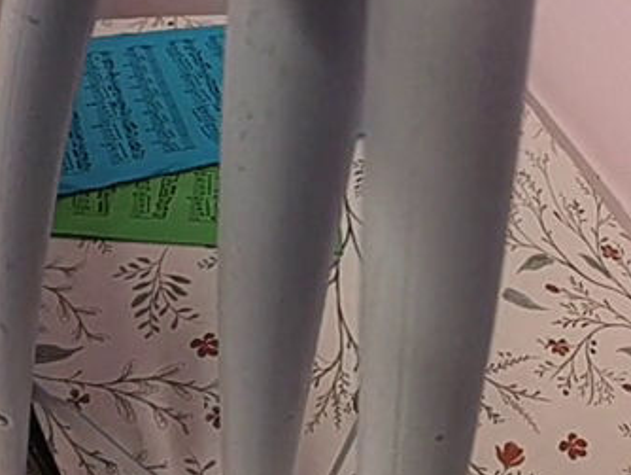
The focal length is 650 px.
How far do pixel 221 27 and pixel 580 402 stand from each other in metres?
0.472

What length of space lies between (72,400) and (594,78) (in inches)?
19.18

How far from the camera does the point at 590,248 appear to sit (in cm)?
44.4

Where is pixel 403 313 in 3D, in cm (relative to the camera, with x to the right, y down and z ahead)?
(0.8, 0.7, 6.1)

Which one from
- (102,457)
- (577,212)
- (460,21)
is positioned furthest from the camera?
(577,212)

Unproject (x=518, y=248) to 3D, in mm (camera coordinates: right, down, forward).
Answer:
(143, 9, 438)

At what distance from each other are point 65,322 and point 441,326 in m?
0.334

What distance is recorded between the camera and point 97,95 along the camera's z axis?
0.506 metres

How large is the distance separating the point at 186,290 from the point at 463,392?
1.079ft

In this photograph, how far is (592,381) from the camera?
361 millimetres

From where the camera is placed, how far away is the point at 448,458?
6.9 centimetres

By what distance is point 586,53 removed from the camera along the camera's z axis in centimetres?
53.3

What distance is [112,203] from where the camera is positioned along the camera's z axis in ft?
1.386

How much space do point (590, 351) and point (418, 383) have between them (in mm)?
358

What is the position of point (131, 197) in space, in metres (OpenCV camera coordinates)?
(-0.126, -0.026, 0.430)

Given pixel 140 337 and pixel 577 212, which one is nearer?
pixel 140 337

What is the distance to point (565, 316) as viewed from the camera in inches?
15.62

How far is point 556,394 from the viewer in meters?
0.352

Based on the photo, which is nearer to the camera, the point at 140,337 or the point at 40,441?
the point at 40,441

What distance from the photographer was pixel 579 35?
0.541m

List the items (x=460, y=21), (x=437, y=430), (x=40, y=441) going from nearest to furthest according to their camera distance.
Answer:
(x=460, y=21), (x=437, y=430), (x=40, y=441)

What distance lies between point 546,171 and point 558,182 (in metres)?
0.015
